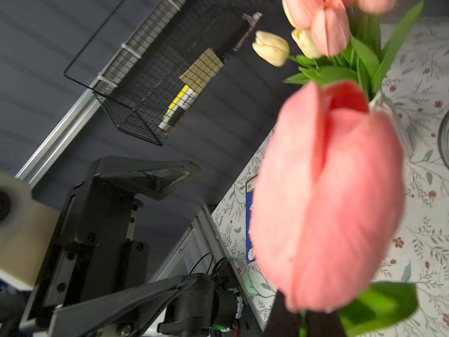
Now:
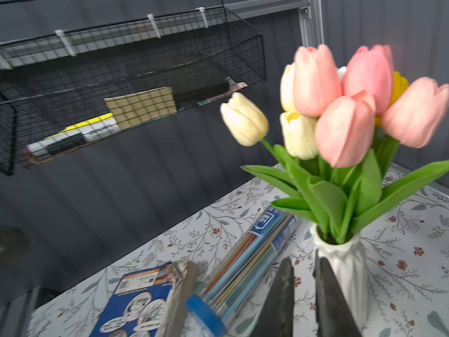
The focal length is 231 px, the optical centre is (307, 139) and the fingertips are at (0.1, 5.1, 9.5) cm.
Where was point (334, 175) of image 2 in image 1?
[341, 60]
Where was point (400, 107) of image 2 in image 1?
out of view
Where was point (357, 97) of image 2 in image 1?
[330, 1]
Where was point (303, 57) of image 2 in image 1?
out of view
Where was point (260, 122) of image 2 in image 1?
[282, 45]
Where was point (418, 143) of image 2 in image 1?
[388, 6]
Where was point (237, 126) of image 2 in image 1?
[268, 55]
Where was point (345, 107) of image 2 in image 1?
[320, 17]
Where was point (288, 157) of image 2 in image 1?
[307, 61]
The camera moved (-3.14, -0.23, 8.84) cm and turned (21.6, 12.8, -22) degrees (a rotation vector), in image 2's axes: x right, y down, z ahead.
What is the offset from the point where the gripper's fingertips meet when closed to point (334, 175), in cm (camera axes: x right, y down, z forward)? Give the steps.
Match in image 1: (341, 60)
Lens distortion: small
With the camera's turn undone = (341, 60) rotated by (-21.6, -12.8, 22) degrees = (299, 156)
Disparity in x = 299 − 334 = -35 px
Pixels from centre = 299 − 307 = -8 px
Depth = (focal length × move right − pixels from centre × move ahead) ÷ disparity = (231 × (-3.14) − (-8) × 8.84) ÷ (-35) = (-725.34 − (-70.72)) ÷ (-35) = -654.62 ÷ (-35) = 18.7 cm
Right of the camera ≈ 2.2 cm
Down from the camera ≈ 2.7 cm
Offset = (right, down, depth) − fingertips = (2.2, 2.7, 18.7) − (0.1, 5.1, 9.5) = (2.1, -2.4, 9.2) cm
Between the fingers? no
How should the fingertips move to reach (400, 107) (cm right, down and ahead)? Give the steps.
Match in image 1: out of view, so can't triangulate
Estimated depth ≈ 14.9 cm
Right of the camera ≈ 6.1 cm
Down from the camera ≈ -1.9 cm
Offset = (right, down, depth) − fingertips = (6.1, -1.9, 14.9) − (0.1, 5.1, 9.5) = (6.0, -7.0, 5.4) cm
Between the fingers? no
